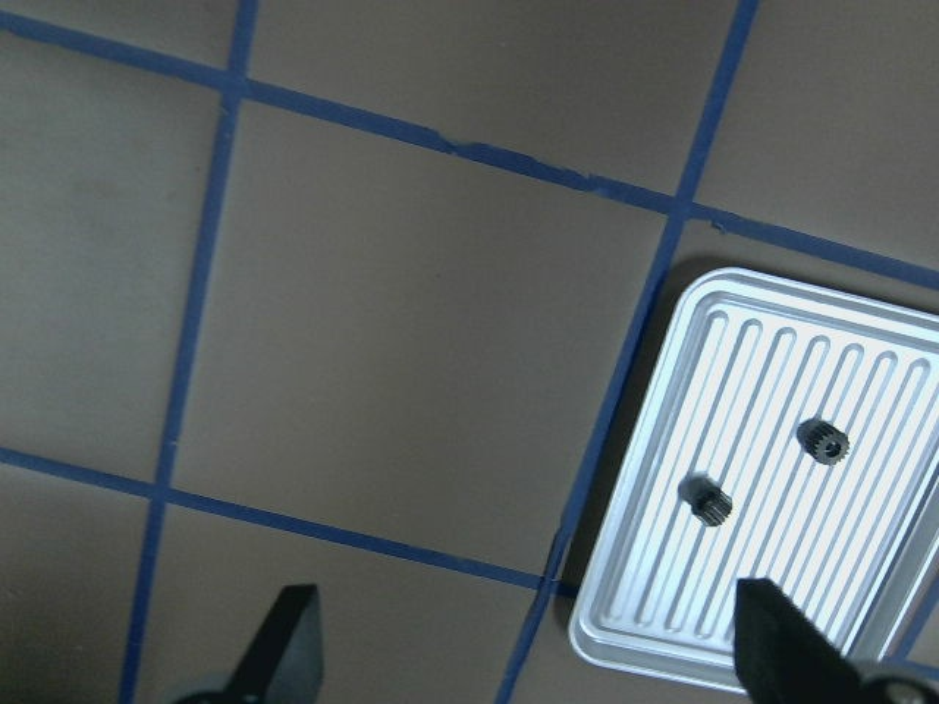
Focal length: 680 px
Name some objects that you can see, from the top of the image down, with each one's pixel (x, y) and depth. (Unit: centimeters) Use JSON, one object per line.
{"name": "white ridged tray", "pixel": [816, 409], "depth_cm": 38.9}
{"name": "small black cylindrical part", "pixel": [820, 440], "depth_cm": 38.2}
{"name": "small black cylindrical part", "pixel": [709, 503], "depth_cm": 39.2}

